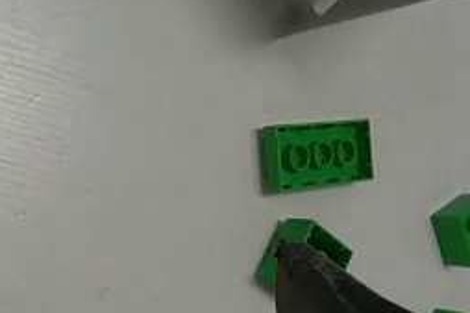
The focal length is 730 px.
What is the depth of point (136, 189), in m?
0.32
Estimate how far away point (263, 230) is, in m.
0.35
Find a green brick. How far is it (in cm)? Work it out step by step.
Pixel: (315, 154)
Edge pixels: (314, 125), (318, 186)
Span in pixels = √((318 − 314)² + (186 − 125)²) = 61 px
Physical span ≈ 3.0 cm
Depth = focal length × physical span ÷ span in pixels = 730 × 3.0 ÷ 61 = 35.9 cm
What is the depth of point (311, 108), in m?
0.37
